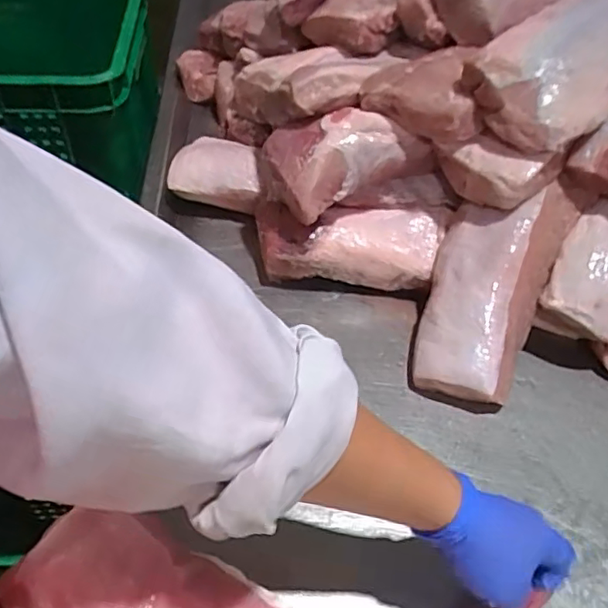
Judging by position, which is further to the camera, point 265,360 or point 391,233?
point 391,233

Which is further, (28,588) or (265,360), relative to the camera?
(28,588)

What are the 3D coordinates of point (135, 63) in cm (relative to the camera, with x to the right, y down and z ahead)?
(-23.8, -34.0, 85.2)

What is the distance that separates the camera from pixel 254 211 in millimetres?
803

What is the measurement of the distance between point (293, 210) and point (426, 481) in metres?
0.387

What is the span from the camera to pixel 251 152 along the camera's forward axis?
2.710 ft

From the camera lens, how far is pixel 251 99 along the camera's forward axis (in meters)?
0.777

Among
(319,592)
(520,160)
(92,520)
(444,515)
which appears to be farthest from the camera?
(520,160)

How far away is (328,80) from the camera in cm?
67.5

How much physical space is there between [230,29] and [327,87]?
0.397 meters

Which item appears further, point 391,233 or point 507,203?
point 391,233

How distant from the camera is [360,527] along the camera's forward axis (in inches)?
21.55

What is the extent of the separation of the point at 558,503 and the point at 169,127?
32.84 inches

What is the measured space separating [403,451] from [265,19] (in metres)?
0.754

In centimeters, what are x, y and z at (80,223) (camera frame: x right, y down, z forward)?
(-10.3, -3.7, 27.6)

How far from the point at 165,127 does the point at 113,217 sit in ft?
2.669

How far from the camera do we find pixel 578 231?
2.218 ft

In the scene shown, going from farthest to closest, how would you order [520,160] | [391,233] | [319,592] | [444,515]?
[391,233] > [520,160] > [319,592] > [444,515]

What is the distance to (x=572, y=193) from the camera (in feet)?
2.266

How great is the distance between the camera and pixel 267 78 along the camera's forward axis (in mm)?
747

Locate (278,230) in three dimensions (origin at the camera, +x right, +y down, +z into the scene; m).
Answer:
(-0.030, -0.090, 0.729)

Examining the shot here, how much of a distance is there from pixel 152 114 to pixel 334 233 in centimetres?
46.8

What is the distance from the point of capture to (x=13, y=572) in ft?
1.400
